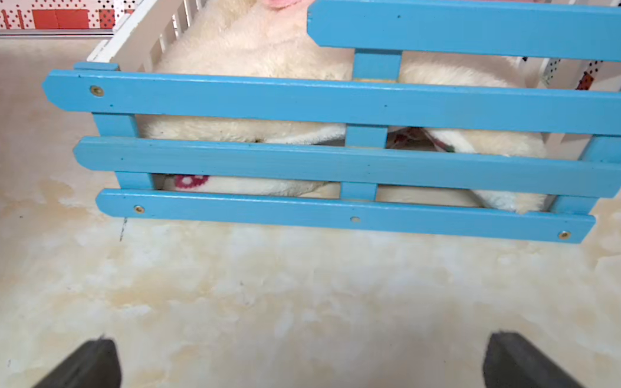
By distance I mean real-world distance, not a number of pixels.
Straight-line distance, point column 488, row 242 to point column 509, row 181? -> 1.8in
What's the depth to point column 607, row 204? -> 10.9in
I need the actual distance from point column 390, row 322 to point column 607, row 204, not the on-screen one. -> 7.0in
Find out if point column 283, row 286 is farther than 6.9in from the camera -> Yep
